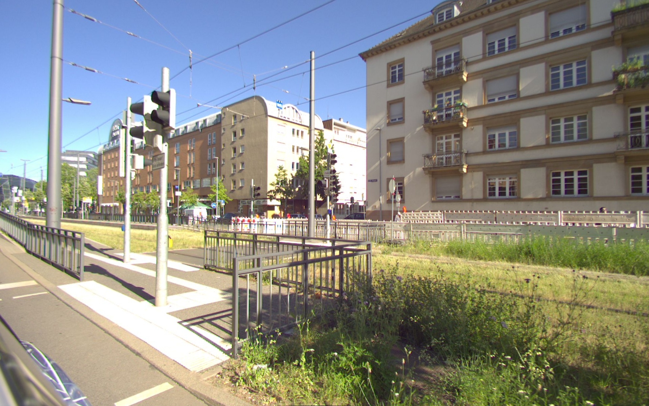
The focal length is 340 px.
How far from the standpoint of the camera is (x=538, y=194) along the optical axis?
20.8m

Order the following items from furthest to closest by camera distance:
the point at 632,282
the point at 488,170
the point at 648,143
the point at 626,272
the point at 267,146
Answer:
1. the point at 267,146
2. the point at 488,170
3. the point at 648,143
4. the point at 626,272
5. the point at 632,282

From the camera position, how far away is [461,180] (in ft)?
78.6

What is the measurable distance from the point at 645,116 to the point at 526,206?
952cm

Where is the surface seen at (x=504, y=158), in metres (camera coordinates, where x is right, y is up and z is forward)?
(12.16, 2.73, 22.13)

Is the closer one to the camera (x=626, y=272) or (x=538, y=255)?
(x=626, y=272)

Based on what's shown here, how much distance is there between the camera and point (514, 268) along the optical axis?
29.7 feet

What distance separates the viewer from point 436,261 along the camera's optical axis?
9968 mm

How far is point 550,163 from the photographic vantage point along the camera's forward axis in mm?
20437

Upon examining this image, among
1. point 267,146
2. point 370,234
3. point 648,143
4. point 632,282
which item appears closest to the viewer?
point 632,282

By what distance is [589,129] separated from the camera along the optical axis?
19.4m

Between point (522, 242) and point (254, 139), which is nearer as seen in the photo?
point (522, 242)

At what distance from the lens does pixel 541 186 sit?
20.7 meters

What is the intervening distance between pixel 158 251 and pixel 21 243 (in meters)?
4.87

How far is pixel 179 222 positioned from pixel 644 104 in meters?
31.1

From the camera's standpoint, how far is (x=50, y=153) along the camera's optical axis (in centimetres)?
962

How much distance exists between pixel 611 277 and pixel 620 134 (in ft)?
48.3

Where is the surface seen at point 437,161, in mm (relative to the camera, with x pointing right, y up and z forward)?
(8569, 2828, 24411)

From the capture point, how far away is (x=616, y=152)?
59.6ft

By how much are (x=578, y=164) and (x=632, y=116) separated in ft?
10.9

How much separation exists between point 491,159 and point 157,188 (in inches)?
2975

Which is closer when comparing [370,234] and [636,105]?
[370,234]

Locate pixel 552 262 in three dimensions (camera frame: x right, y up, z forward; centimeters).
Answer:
(661, -165, 955)
